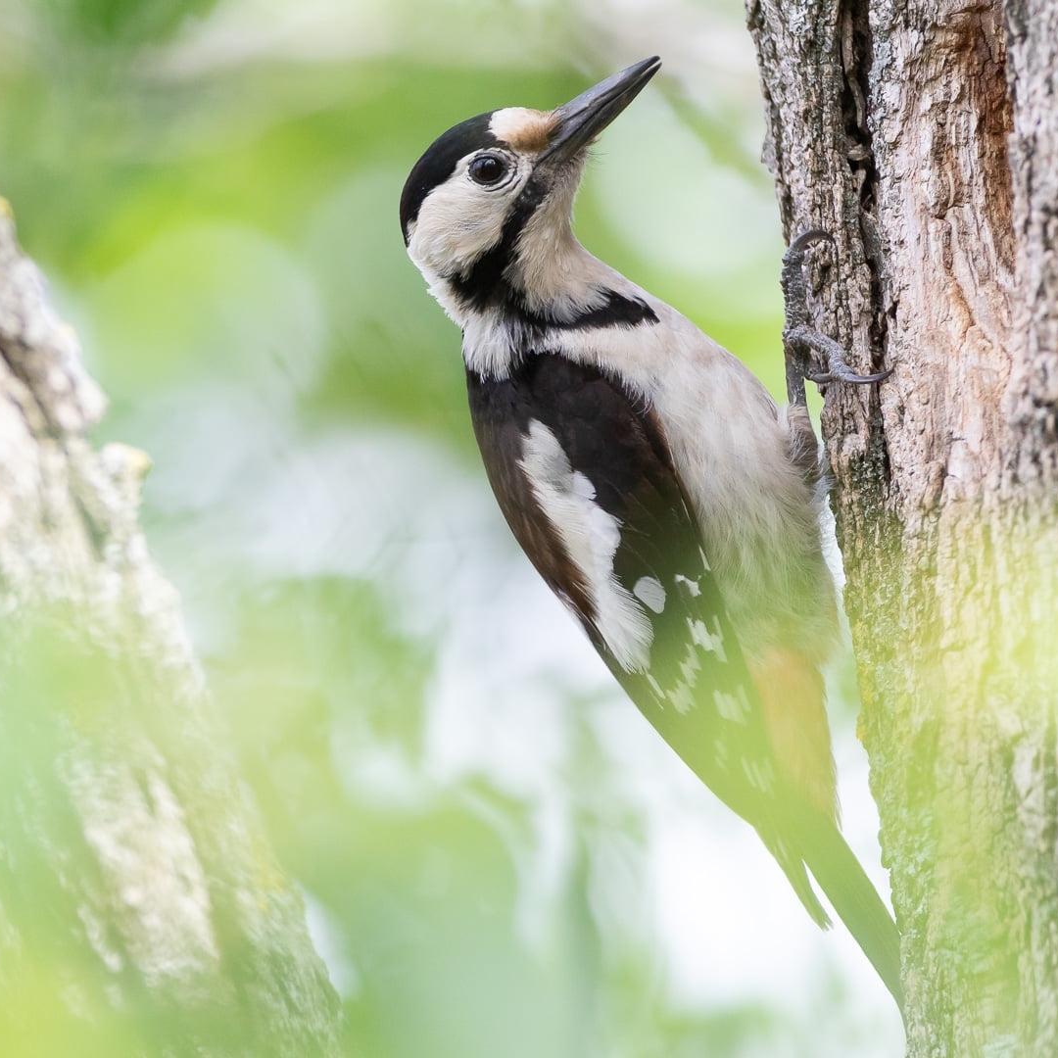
What's the minimum gripper opening that fits around the woodpecker?
(a) 84 mm
(b) 322 mm
(c) 132 mm
(d) 206 mm
a
